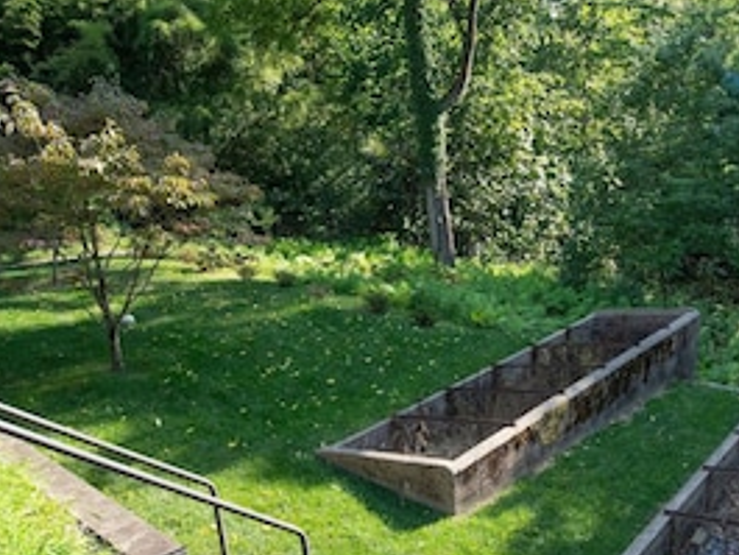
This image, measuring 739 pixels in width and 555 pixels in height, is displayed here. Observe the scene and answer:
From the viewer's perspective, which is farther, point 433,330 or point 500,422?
point 433,330

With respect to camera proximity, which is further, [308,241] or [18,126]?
[308,241]

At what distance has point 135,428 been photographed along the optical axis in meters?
6.74

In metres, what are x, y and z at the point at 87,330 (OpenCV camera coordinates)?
(-2.97, 0.61, 9.41)

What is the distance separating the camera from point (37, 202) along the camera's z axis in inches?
259

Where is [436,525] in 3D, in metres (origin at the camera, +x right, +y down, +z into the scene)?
(0.51, 1.73, 5.08)

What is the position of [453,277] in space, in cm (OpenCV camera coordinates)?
(152, 0, 1230)

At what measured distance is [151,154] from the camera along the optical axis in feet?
23.1

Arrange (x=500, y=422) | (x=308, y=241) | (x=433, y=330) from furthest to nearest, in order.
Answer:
1. (x=308, y=241)
2. (x=433, y=330)
3. (x=500, y=422)

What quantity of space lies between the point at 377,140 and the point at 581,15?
559 centimetres

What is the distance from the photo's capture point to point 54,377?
795 cm

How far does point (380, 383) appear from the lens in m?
7.72

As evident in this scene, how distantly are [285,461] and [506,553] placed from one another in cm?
208

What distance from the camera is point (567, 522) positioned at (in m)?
5.08

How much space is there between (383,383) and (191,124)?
1050 cm

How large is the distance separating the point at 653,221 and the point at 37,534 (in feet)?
32.9

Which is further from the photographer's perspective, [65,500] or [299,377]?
[299,377]

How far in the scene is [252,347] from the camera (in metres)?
8.70

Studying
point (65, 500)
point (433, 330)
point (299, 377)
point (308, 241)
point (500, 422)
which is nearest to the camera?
point (65, 500)

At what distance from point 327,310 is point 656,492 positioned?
5.57m

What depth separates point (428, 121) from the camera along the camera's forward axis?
13.0m

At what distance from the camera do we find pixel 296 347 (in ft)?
28.6

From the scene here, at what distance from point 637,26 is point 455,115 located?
17.0 feet
